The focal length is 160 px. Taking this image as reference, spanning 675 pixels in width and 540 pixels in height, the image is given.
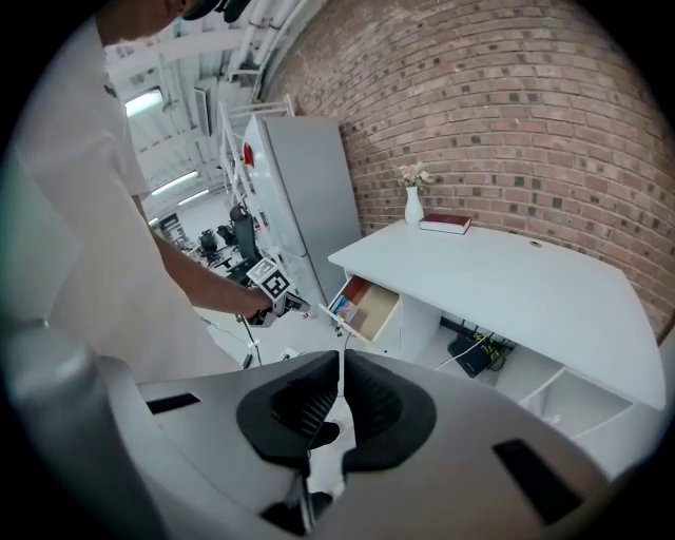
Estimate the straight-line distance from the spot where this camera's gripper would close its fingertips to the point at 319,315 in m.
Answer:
1.504

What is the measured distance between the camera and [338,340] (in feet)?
4.184

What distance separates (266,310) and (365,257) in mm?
467

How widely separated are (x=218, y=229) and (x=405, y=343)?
560.2 centimetres

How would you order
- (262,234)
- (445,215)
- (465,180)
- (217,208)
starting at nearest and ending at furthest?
(465,180) → (445,215) → (262,234) → (217,208)

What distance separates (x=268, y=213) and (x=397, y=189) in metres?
0.982

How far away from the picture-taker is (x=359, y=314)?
774 mm

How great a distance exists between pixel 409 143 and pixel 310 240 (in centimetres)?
87.1

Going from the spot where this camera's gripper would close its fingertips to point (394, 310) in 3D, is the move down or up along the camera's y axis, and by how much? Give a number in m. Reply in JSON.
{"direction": "down", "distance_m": 0.107}

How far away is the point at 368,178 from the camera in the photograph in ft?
3.619

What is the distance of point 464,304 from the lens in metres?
0.346

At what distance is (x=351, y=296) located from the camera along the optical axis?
0.853 metres

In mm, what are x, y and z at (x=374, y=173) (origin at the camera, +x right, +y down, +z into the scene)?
(274, -671, 1038)

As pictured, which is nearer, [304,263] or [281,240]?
[304,263]

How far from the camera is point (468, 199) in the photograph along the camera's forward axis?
65.1 cm

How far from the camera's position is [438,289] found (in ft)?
1.381

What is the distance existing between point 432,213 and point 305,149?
2.909 feet

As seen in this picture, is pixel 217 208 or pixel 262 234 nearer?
pixel 262 234

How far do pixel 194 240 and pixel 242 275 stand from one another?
407.3cm

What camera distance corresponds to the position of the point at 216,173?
3454 millimetres

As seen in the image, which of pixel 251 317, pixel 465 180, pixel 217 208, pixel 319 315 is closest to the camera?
pixel 251 317

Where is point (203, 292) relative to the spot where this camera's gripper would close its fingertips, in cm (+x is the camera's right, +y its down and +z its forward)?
(-25.3, -0.3, 15.0)

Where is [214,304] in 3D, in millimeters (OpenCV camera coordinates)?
(-249, 76, 277)

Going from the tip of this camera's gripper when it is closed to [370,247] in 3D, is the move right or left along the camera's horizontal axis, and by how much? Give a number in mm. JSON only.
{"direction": "right", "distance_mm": 173}

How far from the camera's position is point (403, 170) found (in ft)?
2.523

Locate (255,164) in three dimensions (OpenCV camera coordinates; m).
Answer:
(-0.550, -0.701, 0.912)

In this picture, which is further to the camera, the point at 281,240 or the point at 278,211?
the point at 281,240
